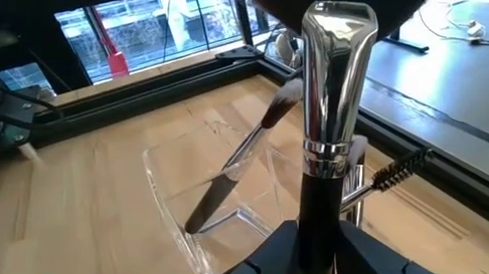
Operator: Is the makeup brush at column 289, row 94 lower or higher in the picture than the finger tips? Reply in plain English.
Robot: The makeup brush at column 289, row 94 is higher in the picture.
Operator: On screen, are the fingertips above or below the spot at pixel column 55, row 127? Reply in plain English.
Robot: In the photo, the fingertips are below the spot at pixel column 55, row 127.
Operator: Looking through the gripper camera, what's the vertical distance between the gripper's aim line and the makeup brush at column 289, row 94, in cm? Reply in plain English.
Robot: In the tool frame, the up-or-down offset from the tool line to the makeup brush at column 289, row 94 is 3.7 centimeters up.
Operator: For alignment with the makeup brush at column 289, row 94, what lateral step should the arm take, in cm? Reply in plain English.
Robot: The left/right gap between the gripper fingers and the makeup brush at column 289, row 94 measures 1.1 centimeters to the left.
